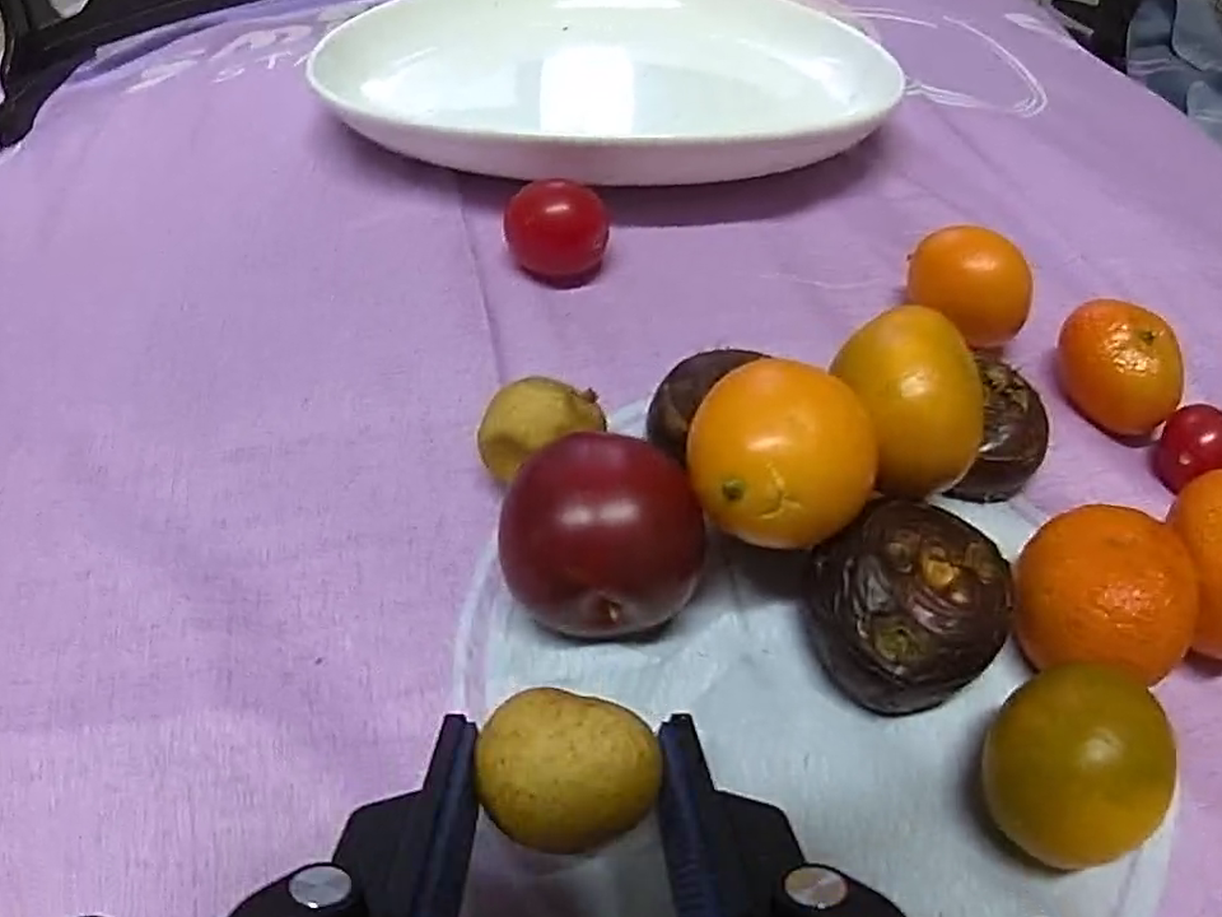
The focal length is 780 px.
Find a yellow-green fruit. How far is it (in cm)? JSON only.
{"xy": [564, 764], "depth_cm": 10.3}
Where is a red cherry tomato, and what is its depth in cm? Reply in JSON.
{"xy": [1200, 442], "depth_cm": 16.3}
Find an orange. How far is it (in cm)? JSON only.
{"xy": [1101, 586], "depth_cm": 12.8}
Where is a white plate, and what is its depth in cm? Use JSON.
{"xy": [586, 74], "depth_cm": 31.6}
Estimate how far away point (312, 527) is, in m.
0.172
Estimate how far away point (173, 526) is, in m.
0.172
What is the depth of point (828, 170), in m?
0.270
